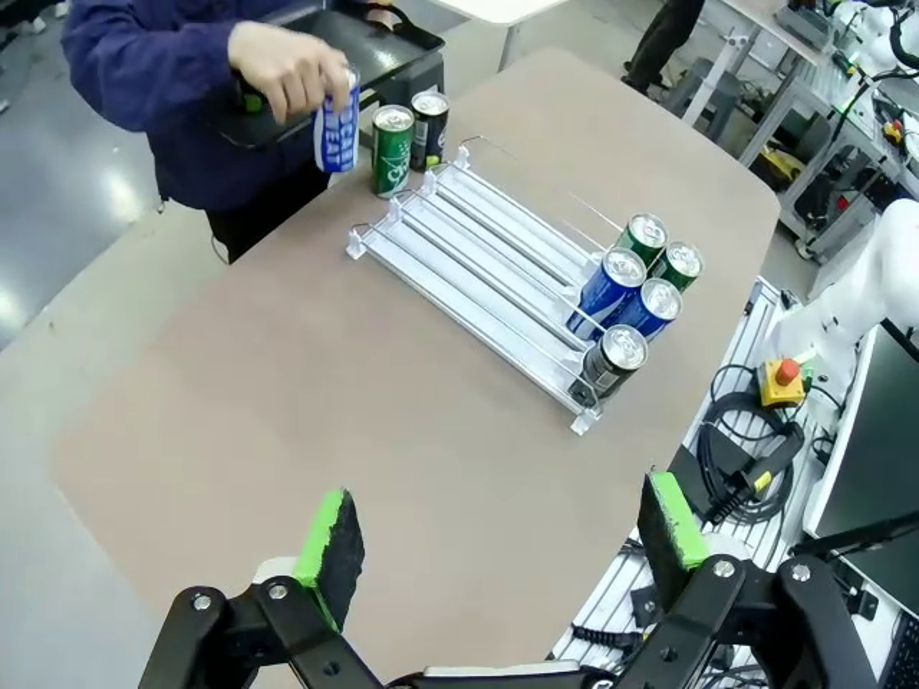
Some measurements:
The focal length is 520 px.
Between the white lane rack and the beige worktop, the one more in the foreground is the beige worktop.
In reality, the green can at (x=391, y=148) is 4.9 cm wide.
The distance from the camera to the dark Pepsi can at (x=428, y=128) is 65.9 cm.
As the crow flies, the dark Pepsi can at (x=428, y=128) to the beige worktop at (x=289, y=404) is 40.2 cm.
